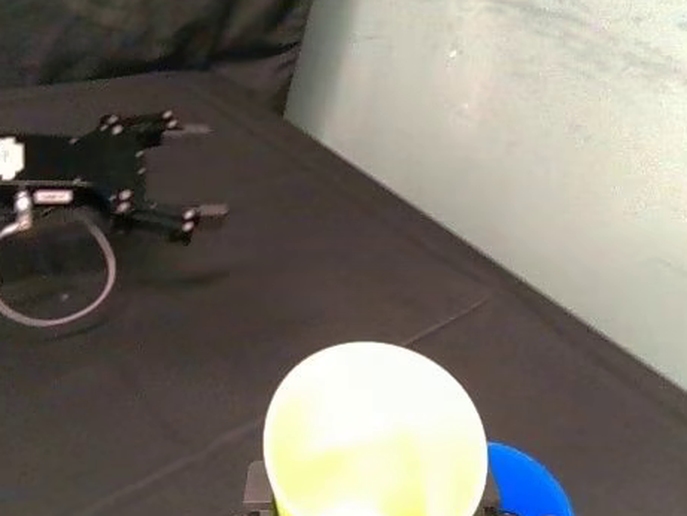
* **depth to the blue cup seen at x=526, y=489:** 26.6 centimetres
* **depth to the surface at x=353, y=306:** 48.7 centimetres
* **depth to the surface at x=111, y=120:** 41.8 centimetres
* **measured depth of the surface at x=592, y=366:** 46.7 centimetres
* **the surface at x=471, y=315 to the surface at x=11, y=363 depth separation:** 11.5 centimetres
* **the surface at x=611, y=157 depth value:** 72.9 centimetres
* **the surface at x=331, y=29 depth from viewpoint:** 108.6 centimetres
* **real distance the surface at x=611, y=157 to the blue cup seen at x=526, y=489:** 57.0 centimetres
